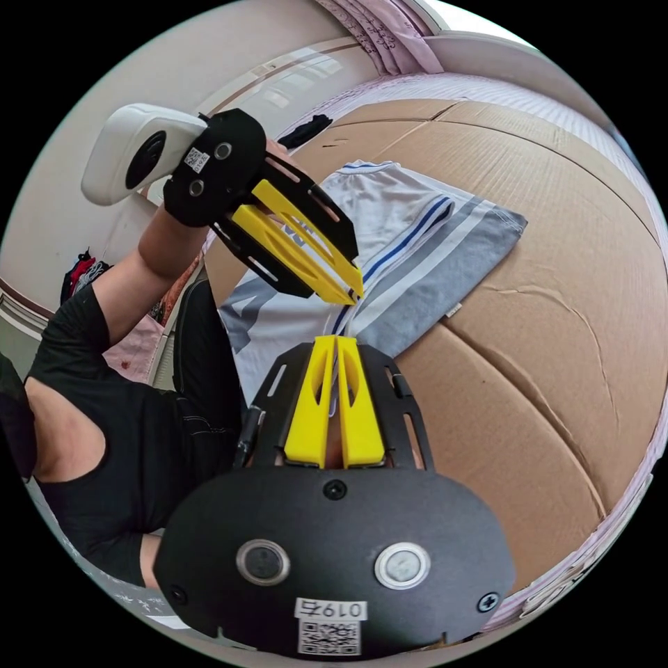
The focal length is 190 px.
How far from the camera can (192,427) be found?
0.51 meters

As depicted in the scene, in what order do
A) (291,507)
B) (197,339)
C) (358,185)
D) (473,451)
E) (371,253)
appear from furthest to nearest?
(197,339) > (358,185) > (371,253) > (473,451) > (291,507)

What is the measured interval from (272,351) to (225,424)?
594 millimetres

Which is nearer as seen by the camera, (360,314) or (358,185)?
(360,314)

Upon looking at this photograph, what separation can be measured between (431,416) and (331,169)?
2.482 feet

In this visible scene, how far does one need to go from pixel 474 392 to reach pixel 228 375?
870 mm

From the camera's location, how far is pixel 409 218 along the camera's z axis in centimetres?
27.9

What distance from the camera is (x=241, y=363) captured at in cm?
45.6

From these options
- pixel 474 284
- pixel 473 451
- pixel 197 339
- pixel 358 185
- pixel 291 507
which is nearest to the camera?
pixel 291 507

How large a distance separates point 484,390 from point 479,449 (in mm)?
75

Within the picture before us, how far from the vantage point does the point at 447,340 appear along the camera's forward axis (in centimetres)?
23.0

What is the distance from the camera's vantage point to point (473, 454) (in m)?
0.17

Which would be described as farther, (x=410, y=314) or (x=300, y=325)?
(x=300, y=325)

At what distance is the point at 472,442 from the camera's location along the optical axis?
0.18 m

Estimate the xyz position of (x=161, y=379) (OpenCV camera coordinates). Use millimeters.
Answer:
(-1944, 433, 1717)

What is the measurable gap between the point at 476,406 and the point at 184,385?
102.7cm

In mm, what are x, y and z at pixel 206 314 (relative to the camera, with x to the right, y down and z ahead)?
(-517, -116, 716)

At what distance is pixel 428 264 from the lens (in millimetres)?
258

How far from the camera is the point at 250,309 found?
1.595 ft

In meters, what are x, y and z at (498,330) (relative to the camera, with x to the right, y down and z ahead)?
(0.220, -0.015, 0.196)

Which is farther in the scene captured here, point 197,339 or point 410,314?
point 197,339

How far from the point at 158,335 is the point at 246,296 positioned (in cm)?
166.5

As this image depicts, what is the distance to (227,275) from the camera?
0.65m
